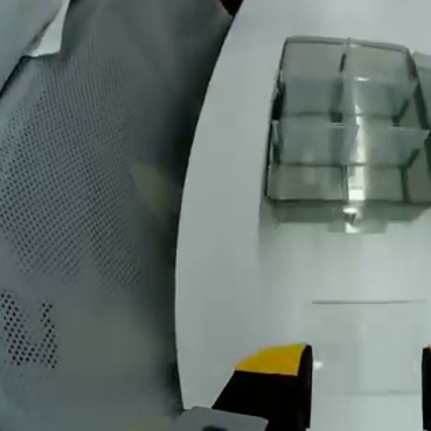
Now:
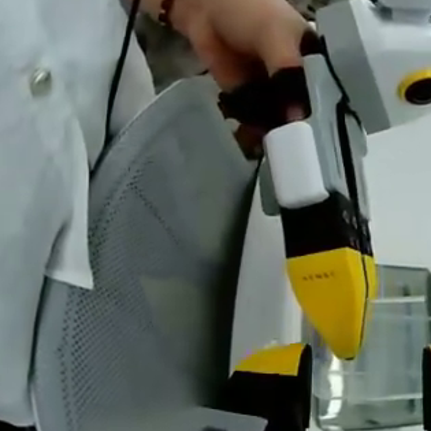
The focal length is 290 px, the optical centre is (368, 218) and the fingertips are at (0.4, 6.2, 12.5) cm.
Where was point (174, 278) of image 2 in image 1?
[139, 90]
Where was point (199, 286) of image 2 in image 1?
[163, 106]
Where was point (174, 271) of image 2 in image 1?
[140, 84]
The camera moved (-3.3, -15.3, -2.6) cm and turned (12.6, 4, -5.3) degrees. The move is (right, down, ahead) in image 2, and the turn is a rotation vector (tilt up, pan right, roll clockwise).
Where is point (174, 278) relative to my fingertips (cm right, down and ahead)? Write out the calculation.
Same point in image 1: (139, 90)
Lens distortion: too large to triangulate
Depth by eye ≈ 21.4 cm
Right of the camera ≈ -17.3 cm
Down from the camera ≈ 5.3 cm
From the fingertips = (right, down, depth) − fingertips = (-17.3, 5.3, 21.4) − (0.4, 6.2, 12.5) = (-17.7, -0.9, 8.9) cm
Would the fingertips close on that exact spot? no
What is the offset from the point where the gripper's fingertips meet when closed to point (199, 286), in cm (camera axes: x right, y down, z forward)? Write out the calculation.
Same point in image 1: (163, 106)
Lens distortion: too large to triangulate
Depth by eye ≈ 24.5 cm
Right of the camera ≈ -16.6 cm
Down from the camera ≈ 6.7 cm
From the fingertips = (right, down, depth) − fingertips = (-16.6, 6.7, 24.5) − (0.4, 6.2, 12.5) = (-17.0, 0.5, 12.0) cm
Would the fingertips close on that exact spot? no
